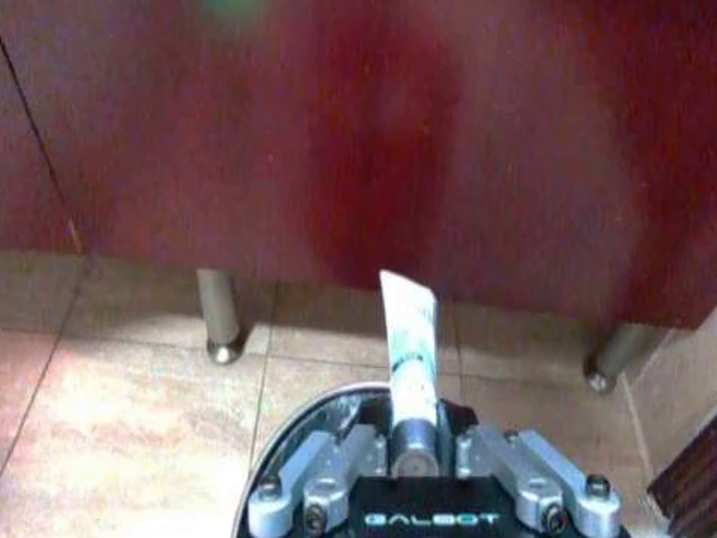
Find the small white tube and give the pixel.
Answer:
(409, 344)

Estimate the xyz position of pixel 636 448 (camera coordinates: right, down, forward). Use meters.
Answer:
(0.405, 0.196, 0.685)

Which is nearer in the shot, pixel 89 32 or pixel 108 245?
pixel 89 32

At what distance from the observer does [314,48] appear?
388 millimetres

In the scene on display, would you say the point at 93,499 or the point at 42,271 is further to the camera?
the point at 42,271

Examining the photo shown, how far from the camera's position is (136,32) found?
38.7cm

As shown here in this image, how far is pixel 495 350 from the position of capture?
2.487 feet

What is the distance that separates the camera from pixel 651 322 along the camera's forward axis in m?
0.578

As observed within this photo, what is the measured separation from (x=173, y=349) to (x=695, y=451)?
2.304 feet

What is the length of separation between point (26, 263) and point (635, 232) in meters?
0.857

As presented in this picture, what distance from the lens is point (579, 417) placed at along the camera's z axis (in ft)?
2.330

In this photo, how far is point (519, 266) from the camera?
529 mm

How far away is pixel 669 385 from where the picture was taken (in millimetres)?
625

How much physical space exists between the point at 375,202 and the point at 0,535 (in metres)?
0.543

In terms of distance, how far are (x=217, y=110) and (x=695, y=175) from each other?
1.456 ft

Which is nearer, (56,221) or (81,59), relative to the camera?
(81,59)

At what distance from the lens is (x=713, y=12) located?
0.349 meters

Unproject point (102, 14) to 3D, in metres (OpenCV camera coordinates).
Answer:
(-0.192, -0.144, 0.379)
